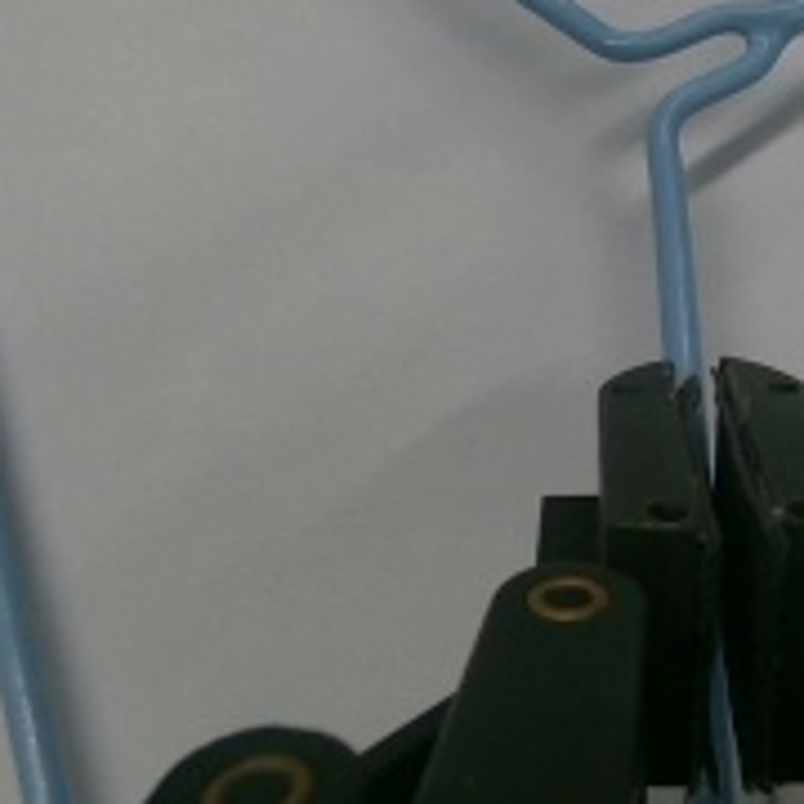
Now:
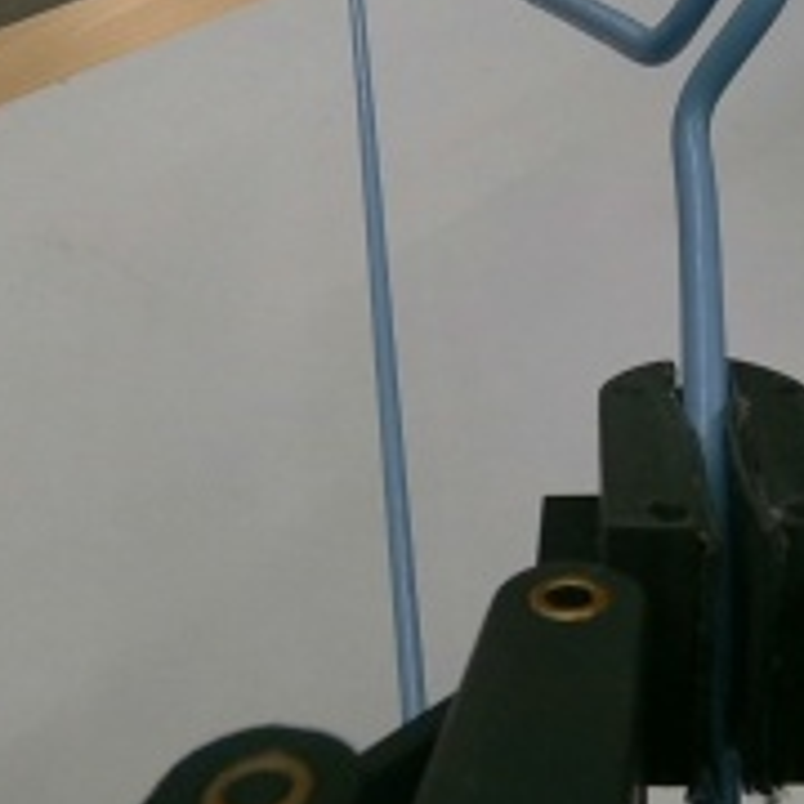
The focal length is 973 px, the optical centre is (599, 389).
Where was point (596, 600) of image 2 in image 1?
on the gripper
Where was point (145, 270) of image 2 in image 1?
out of view
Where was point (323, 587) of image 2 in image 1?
[88, 155]
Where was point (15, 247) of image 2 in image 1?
out of view
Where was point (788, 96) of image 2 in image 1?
out of view
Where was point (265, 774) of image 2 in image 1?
on the gripper
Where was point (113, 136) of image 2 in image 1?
out of view
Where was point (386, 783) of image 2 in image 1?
on the gripper
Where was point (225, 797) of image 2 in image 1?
on the gripper
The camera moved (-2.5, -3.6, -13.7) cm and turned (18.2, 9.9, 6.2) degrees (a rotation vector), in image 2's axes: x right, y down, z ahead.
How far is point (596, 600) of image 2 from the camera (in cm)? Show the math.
Same point in image 1: it moves with the camera, so can't triangulate
Depth ≈ 6.9 cm
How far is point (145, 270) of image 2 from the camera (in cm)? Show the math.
Same point in image 1: out of view, so can't triangulate
Depth ≈ 34.3 cm
